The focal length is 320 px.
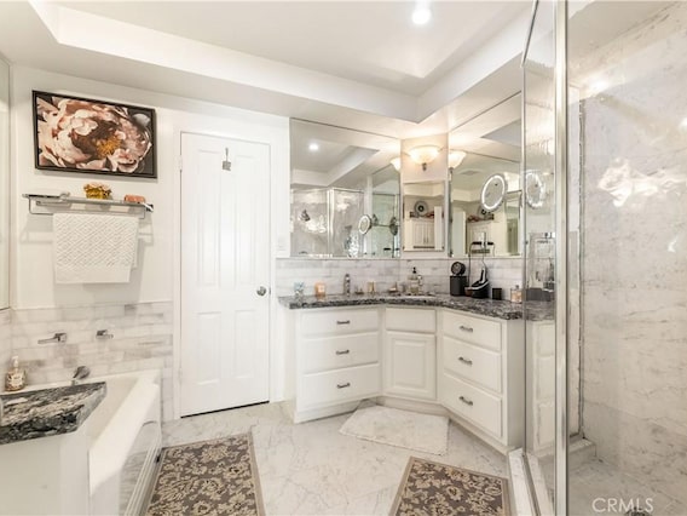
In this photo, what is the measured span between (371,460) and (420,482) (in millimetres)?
313

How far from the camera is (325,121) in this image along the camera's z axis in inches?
113

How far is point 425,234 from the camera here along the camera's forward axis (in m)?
3.08

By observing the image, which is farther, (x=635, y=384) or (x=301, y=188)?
(x=301, y=188)

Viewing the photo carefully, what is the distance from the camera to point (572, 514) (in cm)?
127

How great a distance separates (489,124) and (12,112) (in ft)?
10.7

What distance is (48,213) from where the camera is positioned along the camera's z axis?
2105mm

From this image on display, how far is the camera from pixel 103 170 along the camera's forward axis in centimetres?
223

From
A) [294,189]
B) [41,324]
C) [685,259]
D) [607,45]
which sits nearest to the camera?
[685,259]

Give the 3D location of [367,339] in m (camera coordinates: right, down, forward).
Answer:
(0.19, 0.64, 2.52)

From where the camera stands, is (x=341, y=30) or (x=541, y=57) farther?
(x=341, y=30)

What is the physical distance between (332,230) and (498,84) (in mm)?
1682

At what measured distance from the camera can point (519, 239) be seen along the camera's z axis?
235cm

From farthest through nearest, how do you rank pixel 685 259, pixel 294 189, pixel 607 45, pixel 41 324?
1. pixel 294 189
2. pixel 41 324
3. pixel 607 45
4. pixel 685 259

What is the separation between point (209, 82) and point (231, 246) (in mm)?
1171

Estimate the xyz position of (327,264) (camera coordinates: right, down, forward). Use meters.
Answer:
(-0.14, 0.06, 2.90)

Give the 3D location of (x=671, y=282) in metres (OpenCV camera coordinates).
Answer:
(1.62, 0.12, 1.52)

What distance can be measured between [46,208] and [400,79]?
262 centimetres

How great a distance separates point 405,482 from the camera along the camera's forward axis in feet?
5.63

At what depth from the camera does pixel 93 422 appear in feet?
6.16

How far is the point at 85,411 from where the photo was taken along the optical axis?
2.65 ft

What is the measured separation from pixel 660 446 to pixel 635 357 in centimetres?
42

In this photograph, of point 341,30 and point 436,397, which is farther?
point 436,397
